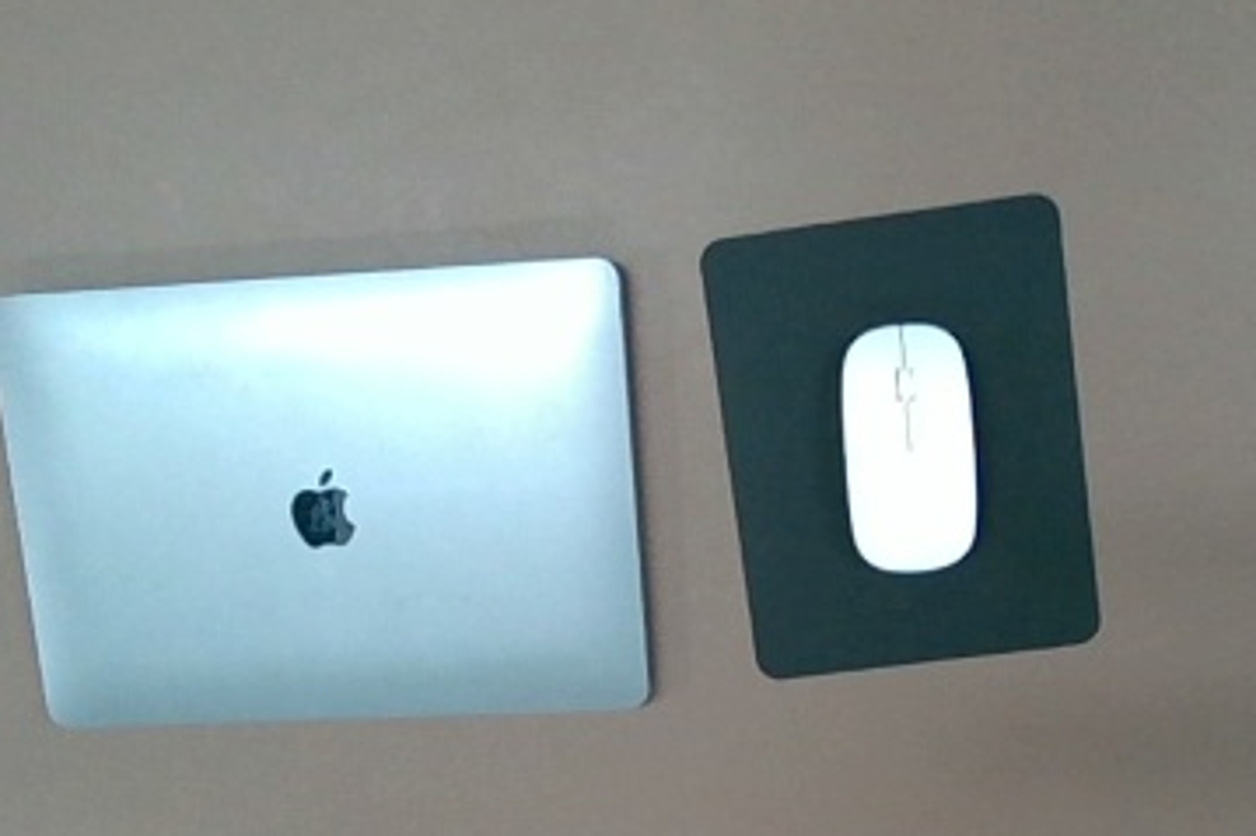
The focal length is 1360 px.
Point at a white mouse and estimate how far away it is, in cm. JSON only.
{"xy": [907, 407], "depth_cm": 61.5}
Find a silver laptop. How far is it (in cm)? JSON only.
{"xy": [309, 494], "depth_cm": 64.5}
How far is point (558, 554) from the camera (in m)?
0.643
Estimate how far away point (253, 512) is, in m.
0.649
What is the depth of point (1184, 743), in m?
0.652
